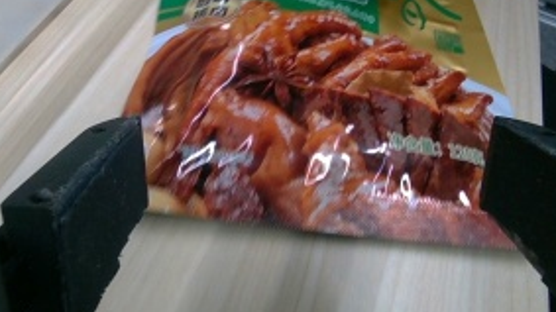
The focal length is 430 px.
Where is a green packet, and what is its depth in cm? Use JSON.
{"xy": [315, 97], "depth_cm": 16.6}
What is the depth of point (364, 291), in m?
0.142
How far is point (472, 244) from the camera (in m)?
0.153
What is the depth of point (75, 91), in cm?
16.4
